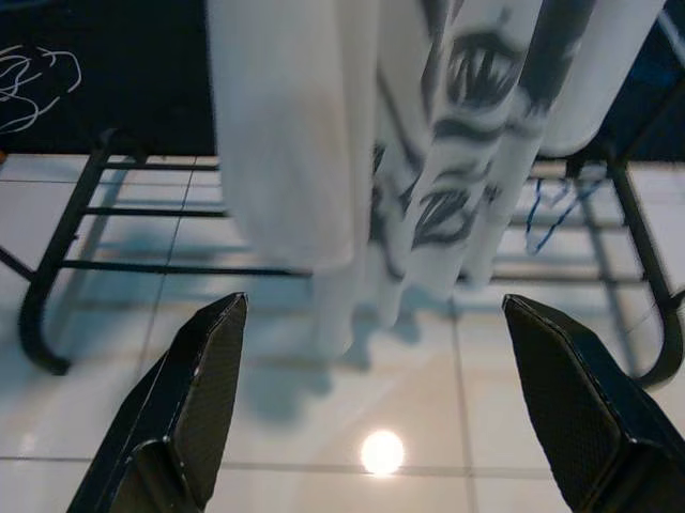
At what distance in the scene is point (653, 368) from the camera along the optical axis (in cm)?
71.0

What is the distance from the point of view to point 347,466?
2.244 feet

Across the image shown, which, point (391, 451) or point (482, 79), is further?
point (391, 451)

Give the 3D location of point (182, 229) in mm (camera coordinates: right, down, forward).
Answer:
(-326, -46, 886)

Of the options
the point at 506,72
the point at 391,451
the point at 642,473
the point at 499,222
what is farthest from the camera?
the point at 391,451

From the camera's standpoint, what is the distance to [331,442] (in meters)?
0.700

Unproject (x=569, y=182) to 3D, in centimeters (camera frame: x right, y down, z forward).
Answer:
(50.3, -15.4, 95.8)

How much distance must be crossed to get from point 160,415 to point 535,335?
7.7 centimetres

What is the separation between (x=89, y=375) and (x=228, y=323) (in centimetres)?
80.2

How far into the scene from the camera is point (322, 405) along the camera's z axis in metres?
0.730

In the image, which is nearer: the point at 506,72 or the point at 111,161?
the point at 506,72

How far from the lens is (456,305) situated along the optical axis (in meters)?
0.832

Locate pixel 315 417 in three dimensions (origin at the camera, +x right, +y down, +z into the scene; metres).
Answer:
(-0.045, 0.275, 0.720)

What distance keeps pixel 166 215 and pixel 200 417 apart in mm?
889

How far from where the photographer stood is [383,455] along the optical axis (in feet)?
2.275

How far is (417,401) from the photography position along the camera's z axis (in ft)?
2.429

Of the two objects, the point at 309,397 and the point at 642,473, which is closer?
the point at 642,473

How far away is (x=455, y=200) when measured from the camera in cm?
42.6

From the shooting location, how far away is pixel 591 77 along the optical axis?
0.378m

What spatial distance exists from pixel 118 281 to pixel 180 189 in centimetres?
23.0

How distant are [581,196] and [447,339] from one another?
1.501 feet

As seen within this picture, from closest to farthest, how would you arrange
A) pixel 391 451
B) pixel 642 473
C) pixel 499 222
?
pixel 642 473, pixel 499 222, pixel 391 451

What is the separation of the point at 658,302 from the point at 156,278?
2.896 ft
